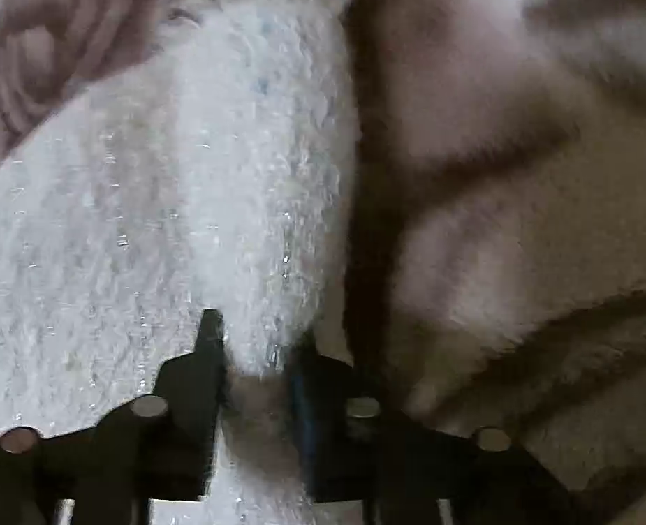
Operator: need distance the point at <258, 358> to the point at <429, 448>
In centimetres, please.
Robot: 5.1
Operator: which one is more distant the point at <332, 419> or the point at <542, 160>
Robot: point at <542, 160>
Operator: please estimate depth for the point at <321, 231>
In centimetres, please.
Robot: 11.6
